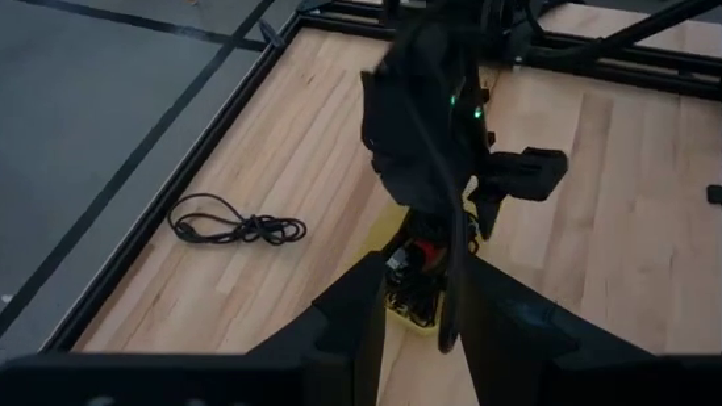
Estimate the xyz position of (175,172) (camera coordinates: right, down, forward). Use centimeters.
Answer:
(-28.2, -4.6, 66.8)

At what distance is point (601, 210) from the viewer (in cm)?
54.6

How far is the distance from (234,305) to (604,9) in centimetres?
82.1

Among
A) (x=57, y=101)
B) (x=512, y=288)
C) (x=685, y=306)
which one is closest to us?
(x=512, y=288)

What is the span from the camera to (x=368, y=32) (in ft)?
2.595

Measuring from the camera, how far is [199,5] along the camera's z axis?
7.970 feet

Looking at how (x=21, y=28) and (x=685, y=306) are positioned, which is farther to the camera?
(x=21, y=28)

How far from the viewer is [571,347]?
59mm

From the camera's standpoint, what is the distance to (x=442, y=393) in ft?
1.524

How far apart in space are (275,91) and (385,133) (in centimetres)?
50.1

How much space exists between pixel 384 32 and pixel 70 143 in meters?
1.818

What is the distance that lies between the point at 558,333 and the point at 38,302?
6.402ft

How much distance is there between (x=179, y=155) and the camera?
1.850 m

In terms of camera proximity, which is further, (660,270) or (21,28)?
(21,28)

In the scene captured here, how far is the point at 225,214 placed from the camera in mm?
630

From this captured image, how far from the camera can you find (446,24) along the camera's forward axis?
29.7 centimetres

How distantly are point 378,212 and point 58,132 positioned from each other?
2.048 metres

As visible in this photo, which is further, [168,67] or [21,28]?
[21,28]

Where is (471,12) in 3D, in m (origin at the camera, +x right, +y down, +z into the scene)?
(0.079, -0.137, 0.299)

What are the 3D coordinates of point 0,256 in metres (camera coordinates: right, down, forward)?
(-1.385, 0.208, 1.715)

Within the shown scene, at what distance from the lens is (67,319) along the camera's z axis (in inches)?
22.27

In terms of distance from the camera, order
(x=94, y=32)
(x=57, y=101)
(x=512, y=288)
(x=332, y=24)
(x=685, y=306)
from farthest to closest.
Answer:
(x=94, y=32) > (x=57, y=101) > (x=332, y=24) > (x=685, y=306) > (x=512, y=288)

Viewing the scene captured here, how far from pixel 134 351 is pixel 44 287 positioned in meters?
1.387
